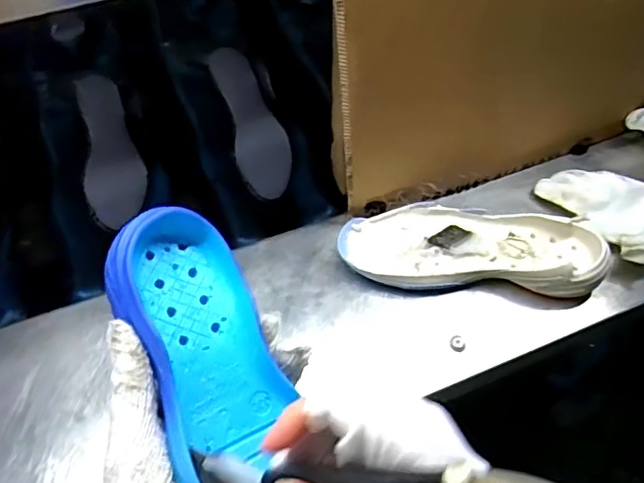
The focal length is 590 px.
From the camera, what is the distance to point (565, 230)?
0.648 metres

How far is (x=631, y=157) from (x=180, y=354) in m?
0.669

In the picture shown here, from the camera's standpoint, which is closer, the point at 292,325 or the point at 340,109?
the point at 340,109

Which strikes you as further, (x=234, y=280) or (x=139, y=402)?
(x=234, y=280)

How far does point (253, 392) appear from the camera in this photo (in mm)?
370

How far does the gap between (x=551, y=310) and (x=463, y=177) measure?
190 millimetres

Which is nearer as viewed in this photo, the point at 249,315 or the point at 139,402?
the point at 139,402

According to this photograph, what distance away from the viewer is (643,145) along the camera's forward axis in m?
0.769

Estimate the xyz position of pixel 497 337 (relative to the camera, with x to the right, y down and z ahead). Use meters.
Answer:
(0.186, 0.102, 0.611)

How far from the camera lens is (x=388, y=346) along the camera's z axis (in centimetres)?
61.0

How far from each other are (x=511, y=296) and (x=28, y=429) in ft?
1.666

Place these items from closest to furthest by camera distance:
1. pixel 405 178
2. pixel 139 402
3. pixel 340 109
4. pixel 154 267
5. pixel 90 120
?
pixel 139 402
pixel 154 267
pixel 340 109
pixel 405 178
pixel 90 120

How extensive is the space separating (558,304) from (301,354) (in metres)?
0.369

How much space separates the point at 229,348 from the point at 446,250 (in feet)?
1.124

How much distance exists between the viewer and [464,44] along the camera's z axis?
66.8cm

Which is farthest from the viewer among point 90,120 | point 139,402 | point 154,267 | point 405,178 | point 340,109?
point 90,120

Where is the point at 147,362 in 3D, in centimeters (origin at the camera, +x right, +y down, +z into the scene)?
(-9.9, 6.9, 34.1)

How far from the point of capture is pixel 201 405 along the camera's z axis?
0.351 meters

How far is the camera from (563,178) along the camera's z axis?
0.701 m

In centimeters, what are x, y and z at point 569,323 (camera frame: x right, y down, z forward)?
(26.6, 8.8, 61.7)

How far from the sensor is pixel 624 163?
29.96 inches

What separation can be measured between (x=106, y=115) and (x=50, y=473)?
0.452m

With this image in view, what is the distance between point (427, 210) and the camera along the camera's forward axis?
67.6cm
